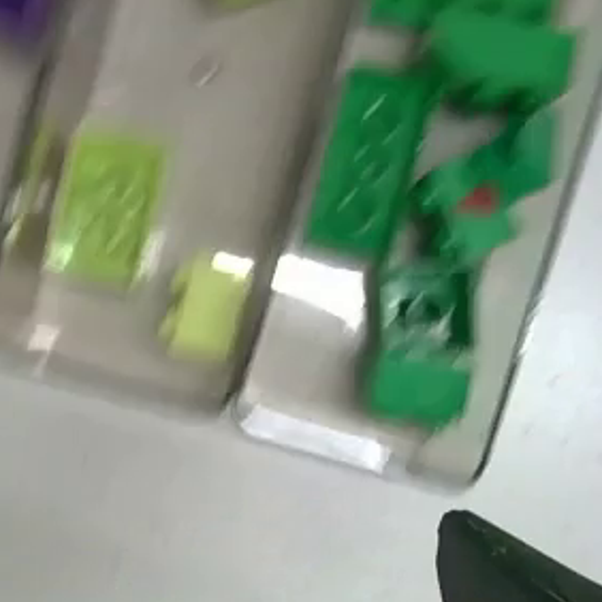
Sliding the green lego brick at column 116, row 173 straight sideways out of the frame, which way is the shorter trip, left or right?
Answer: Left
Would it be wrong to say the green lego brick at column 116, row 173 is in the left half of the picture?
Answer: No
